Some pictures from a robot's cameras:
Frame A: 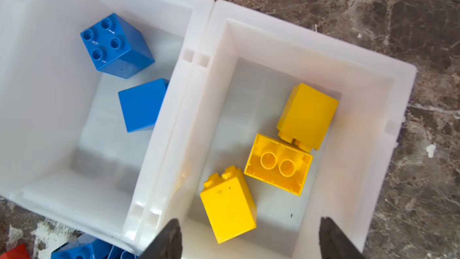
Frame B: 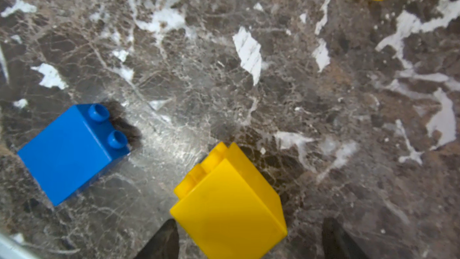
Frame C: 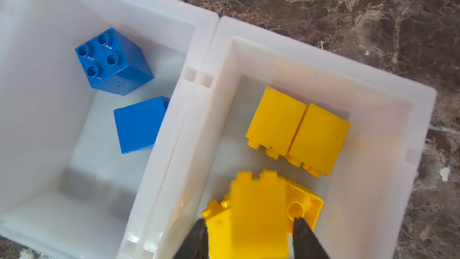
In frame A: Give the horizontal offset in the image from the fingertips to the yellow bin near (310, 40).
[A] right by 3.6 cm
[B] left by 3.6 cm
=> A
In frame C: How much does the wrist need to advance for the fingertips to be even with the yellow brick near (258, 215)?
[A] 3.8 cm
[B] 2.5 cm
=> B
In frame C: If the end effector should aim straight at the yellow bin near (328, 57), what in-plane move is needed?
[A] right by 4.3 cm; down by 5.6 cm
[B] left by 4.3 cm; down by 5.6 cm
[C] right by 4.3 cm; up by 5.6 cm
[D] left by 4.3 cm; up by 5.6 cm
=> C
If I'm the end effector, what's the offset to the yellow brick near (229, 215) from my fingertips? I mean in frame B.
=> Left by 0.7 cm; up by 1.1 cm; back by 0.1 cm.
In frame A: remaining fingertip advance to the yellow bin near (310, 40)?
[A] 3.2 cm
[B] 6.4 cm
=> B
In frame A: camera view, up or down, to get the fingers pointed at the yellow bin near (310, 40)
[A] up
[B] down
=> A
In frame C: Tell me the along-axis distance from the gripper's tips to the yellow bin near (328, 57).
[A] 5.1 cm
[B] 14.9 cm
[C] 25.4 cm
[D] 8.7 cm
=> A
